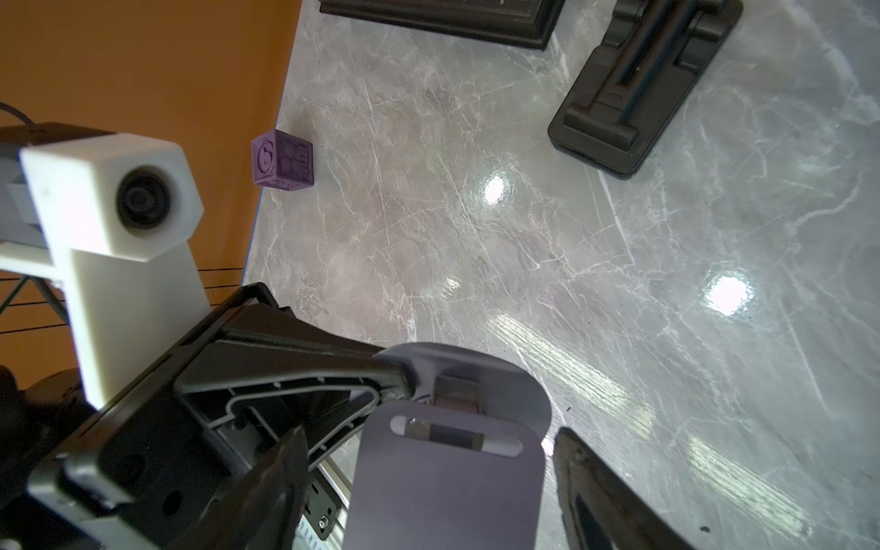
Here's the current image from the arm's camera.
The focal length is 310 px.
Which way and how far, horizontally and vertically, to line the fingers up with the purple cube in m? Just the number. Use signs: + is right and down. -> -0.188, -0.029
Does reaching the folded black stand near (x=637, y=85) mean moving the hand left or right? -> right
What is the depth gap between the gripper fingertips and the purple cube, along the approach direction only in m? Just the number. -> 0.341
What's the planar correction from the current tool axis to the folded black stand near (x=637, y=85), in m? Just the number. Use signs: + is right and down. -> 0.134, -0.097
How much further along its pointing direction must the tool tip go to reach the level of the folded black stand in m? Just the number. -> 0.170
